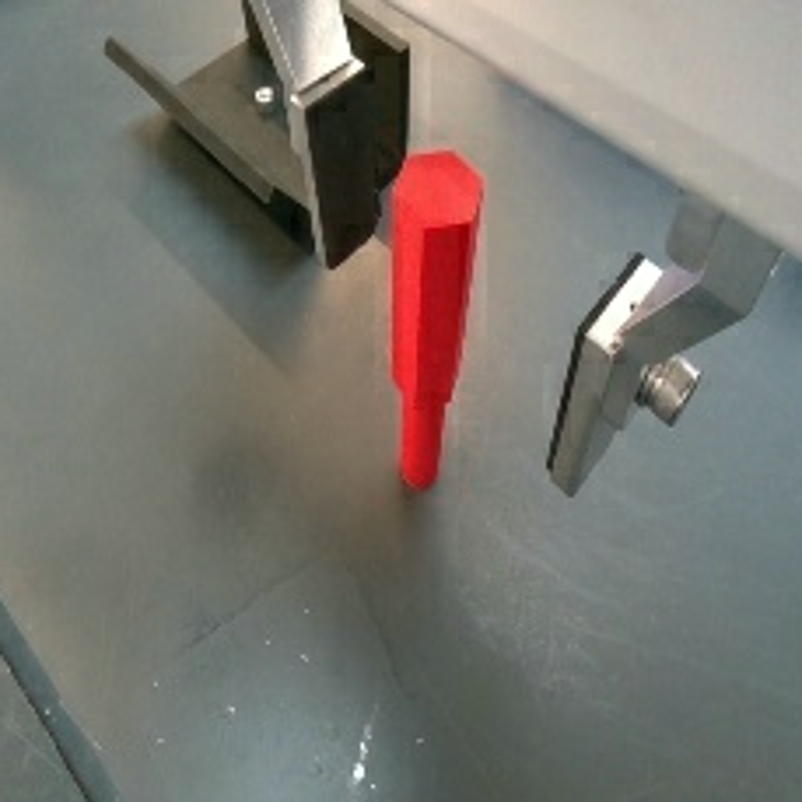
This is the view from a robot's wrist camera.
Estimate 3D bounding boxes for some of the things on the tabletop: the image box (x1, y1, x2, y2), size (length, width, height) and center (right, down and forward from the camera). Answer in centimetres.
1. red hexagonal peg: [392, 151, 483, 490]; [2.1, 1.8, 10.0]; [0.8, -0.5, 17.3] cm

